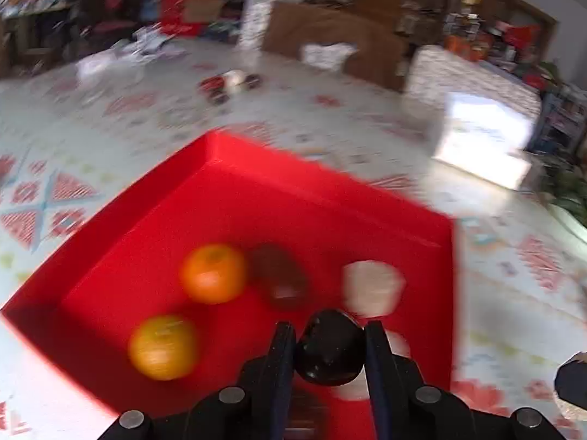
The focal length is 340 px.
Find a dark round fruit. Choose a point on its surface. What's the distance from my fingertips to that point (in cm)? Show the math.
Where the fingertips would meet: pixel (329, 330), depth ≈ 13.1 cm
Dark round fruit: pixel (329, 351), depth ≈ 11.0 cm
Ahead = object depth − fingertip depth = 11.0 − 13.1 = -2.1 cm
Right of the fingertips ≈ 0.0 cm
Down from the fingertips ≈ 0.2 cm
Straight-line distance = √(ahead² + right² + down²) = √((-2.1)² + 0.0² + 0.2²) = 2.1 cm
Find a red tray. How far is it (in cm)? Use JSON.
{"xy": [331, 202], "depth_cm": 28.9}
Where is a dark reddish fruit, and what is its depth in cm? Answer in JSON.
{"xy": [280, 278], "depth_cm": 18.9}
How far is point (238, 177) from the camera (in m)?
0.289
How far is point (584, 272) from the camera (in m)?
0.346
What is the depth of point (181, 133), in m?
0.331
